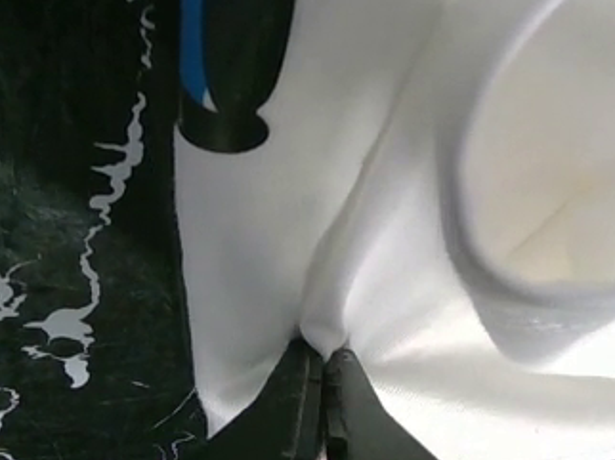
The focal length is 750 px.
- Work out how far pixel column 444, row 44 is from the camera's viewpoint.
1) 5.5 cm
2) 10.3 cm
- 2
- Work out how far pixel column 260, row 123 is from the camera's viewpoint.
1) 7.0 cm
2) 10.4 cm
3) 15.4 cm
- 2
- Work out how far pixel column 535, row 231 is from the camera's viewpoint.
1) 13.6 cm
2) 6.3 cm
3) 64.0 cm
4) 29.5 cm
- 1
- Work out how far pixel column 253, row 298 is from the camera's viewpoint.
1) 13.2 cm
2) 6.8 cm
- 1
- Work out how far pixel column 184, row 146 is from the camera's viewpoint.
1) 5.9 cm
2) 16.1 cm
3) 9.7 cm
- 3
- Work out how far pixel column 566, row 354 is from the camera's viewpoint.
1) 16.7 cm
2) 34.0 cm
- 1
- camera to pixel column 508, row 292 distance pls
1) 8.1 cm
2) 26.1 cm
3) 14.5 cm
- 3
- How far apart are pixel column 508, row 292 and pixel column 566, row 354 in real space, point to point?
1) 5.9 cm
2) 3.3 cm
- 2
